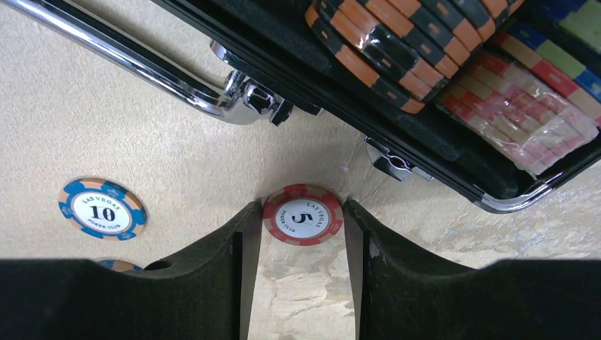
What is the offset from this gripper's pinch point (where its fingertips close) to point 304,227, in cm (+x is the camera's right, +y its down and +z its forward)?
(0.1, 1.1, 0.3)

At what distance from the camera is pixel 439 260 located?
0.256 ft

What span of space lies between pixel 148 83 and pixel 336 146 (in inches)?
3.04

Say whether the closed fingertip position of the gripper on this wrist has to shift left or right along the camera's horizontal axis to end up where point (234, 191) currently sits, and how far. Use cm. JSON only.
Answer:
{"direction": "left", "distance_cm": 3.2}

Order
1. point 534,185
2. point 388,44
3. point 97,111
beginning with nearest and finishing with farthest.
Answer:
1. point 388,44
2. point 534,185
3. point 97,111

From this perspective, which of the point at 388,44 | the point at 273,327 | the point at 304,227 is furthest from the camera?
the point at 273,327

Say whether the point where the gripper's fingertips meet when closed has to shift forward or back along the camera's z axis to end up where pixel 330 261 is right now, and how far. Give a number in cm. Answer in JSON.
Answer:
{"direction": "forward", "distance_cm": 2.6}

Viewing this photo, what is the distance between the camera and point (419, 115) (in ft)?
0.260

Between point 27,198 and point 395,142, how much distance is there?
17.3 centimetres

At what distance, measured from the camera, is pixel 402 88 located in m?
0.069

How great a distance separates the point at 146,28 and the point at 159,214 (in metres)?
0.088

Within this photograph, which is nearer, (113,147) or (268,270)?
(113,147)

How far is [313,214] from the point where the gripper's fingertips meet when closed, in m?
0.007

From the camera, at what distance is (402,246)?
0.089 meters

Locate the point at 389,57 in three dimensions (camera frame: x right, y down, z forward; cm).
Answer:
(1.7, -2.4, 6.4)

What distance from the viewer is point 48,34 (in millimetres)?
105

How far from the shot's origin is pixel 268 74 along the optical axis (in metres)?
0.077

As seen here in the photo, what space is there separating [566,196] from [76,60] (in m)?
0.219

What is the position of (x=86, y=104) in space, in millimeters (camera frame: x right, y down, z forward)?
(-86, -28, 120)

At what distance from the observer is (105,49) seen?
0.098 metres

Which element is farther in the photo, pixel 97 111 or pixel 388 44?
pixel 97 111

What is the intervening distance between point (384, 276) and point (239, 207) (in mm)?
95

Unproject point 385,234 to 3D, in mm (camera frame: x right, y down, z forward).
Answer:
(26, 19, 99)

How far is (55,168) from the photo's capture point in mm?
137

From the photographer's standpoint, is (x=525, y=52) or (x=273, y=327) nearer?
(x=525, y=52)

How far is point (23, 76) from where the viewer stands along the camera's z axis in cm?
11.3

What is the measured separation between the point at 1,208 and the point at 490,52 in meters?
0.217
